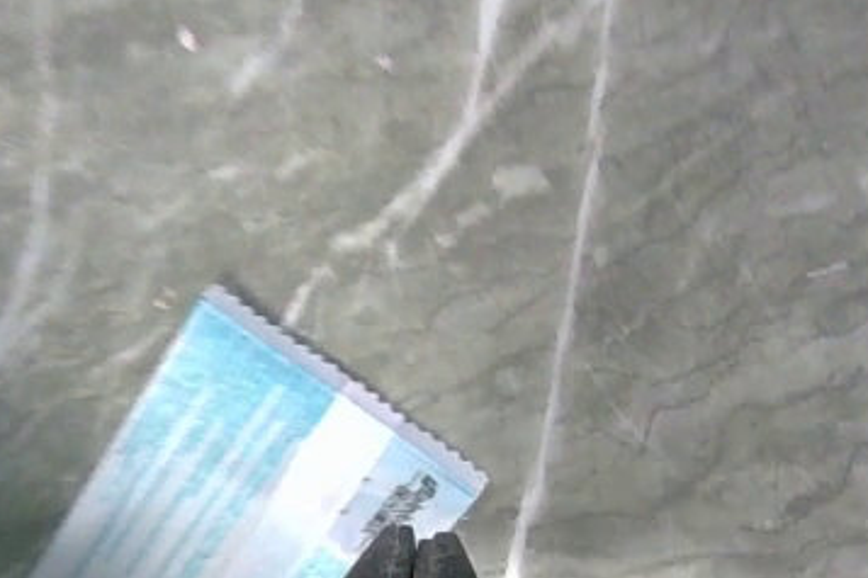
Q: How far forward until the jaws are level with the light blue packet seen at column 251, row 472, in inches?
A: 1.0 inches
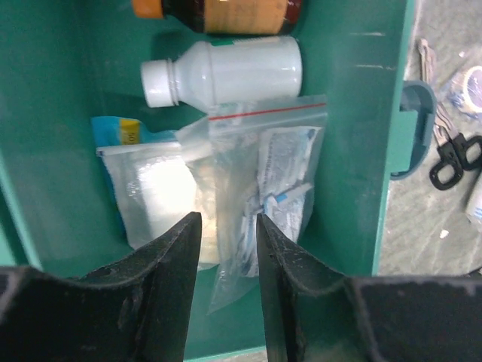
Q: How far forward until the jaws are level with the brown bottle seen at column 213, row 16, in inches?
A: 4.0 inches
